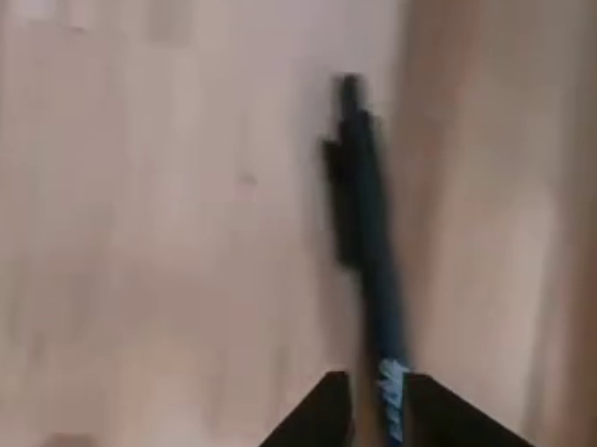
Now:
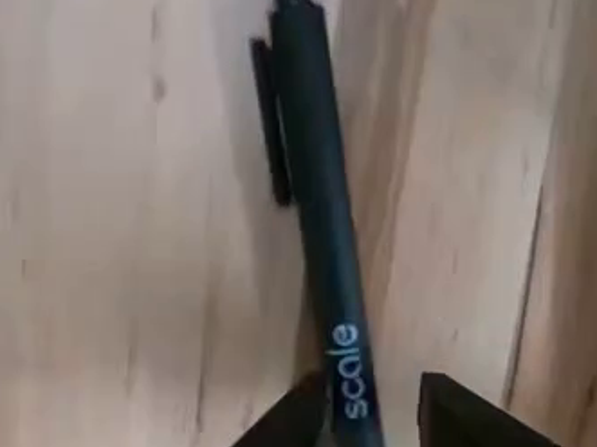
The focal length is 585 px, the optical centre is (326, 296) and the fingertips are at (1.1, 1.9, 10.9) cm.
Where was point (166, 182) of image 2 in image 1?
[251, 253]
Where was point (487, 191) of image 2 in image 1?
[507, 257]
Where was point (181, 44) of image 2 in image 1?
[265, 144]
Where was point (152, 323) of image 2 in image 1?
[235, 369]
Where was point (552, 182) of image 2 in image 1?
[560, 250]
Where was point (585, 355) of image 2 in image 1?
[591, 392]
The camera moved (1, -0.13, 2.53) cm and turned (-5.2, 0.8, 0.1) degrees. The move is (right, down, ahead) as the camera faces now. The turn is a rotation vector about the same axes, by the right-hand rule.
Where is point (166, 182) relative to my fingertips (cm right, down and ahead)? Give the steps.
In image 1: (251, 253)
Lens distortion: small
With the camera's turn undone = (251, 253) rotated by (5.2, -0.8, -0.1) degrees = (242, 199)
Shift in x = 242 − 166 = 76 px
Pixels from centre = 242 − 326 = -84 px
Depth = (focal length × move right − pixels from centre × move ahead) / shift = (585 × 1 − (-84) × 2.53) / 76 = (585 − (-212.52)) / 76 = 797.52 / 76 = 10.5 cm
Right of the camera = (x − centre x) × depth / focal length = (166 − 326) × 10.5 / 585 = -2.9 cm
Down from the camera = (y − centre y) × depth / focal length = (182 − 296) × 10.5 / 585 = -2.0 cm
From the fingertips = (right, down, depth) − fingertips = (-2.9, -2.0, 10.5) − (1.1, 1.9, 10.9) = (-4.0, -3.9, -0.4) cm
Between the fingers? no
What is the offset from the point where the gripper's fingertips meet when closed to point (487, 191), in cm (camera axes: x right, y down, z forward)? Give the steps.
In image 1: (507, 257)
Lens distortion: small
With the camera's turn undone = (507, 257) rotated by (5.2, -0.8, -0.1) degrees = (500, 203)
Shift in x = 500 − 487 = 13 px
Pixels from centre = 500 − 326 = 174 px
Depth = (focal length × move right − pixels from centre × move ahead) / shift = (585 × 1 − 174 × 2.53) / 13 = (585 − 440.22) / 13 = 144.78 / 13 = 11.1 cm
Right of the camera = (x − centre x) × depth / focal length = (487 − 326) × 11.1 / 585 = 3.1 cm
Down from the camera = (y − centre y) × depth / focal length = (191 − 296) × 11.1 / 585 = -2.0 cm
From the fingertips = (right, down, depth) − fingertips = (3.1, -2.0, 11.1) − (1.1, 1.9, 10.9) = (2.0, -3.9, 0.2) cm
Between the fingers? no
